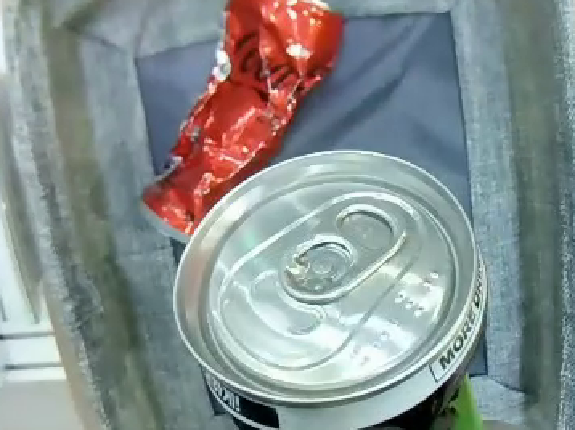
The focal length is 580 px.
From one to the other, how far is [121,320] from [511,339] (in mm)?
208

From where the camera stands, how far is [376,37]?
0.277 metres

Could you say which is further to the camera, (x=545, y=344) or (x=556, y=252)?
(x=545, y=344)

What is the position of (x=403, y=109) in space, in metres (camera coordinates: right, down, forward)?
(0.057, -0.053, 0.283)

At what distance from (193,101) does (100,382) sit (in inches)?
5.62

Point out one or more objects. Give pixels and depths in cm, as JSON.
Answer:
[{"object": "black can", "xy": [331, 307], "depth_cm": 10.3}, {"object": "crushed red can", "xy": [241, 90], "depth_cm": 25.0}]

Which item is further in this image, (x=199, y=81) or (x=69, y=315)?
(x=199, y=81)

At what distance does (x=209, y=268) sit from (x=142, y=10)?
202mm

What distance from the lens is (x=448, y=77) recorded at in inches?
10.96

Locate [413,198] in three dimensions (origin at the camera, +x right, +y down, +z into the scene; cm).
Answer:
(2.4, -0.3, 11.1)

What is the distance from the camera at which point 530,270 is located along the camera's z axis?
0.919ft

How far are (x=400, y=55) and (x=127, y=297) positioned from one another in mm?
187

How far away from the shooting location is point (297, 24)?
23.7 centimetres

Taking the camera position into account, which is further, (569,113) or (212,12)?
(212,12)

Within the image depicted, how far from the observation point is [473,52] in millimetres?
272

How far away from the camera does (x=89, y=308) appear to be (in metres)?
0.243

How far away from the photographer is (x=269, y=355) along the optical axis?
0.100m

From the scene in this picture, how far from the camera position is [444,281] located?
0.101 meters
